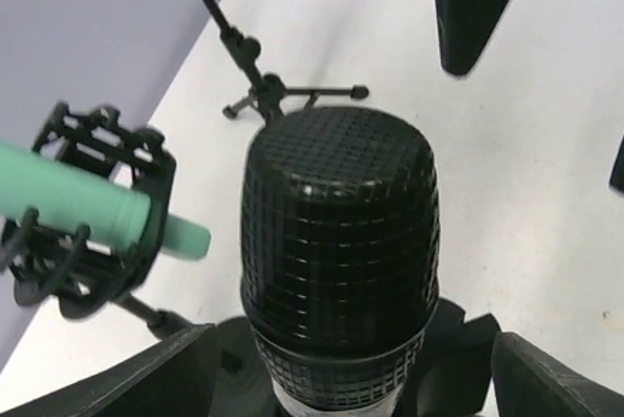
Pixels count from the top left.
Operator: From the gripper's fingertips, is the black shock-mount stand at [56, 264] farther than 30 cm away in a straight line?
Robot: No.
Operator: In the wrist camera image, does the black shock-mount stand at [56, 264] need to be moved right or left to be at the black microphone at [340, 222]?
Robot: Right.
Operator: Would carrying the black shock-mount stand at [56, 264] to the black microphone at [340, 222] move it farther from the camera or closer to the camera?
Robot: Closer.
